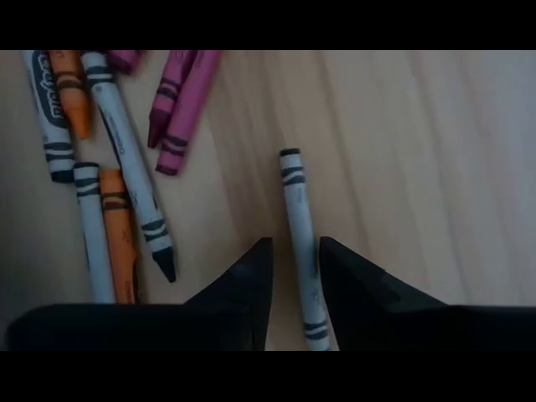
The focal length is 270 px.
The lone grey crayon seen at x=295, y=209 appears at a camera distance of 0.105 m.
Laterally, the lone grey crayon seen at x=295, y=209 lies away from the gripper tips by 0.001 m to the left.
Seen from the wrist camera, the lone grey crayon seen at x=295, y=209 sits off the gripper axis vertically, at 0.016 m up.
